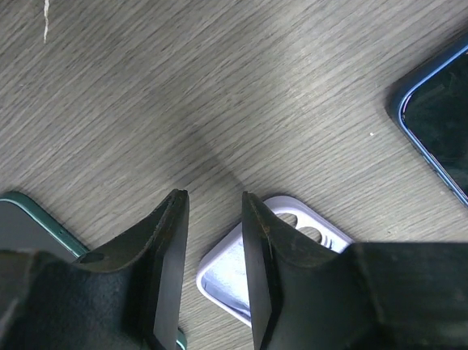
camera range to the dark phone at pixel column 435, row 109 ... 5 inches
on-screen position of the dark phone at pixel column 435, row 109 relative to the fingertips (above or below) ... above
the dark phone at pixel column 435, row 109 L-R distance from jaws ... right 3 inches
